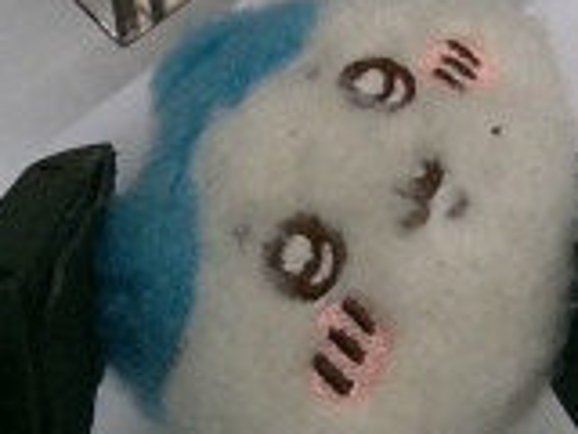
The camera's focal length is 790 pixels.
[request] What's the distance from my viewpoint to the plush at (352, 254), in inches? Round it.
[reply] 3 in from the camera.
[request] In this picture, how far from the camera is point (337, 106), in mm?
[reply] I'd estimate 72 mm.
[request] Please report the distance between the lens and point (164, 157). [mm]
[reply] Roughly 77 mm from the viewpoint.
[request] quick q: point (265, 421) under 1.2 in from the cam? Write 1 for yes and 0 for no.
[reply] 0
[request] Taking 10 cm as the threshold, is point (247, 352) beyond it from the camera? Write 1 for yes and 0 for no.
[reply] 0
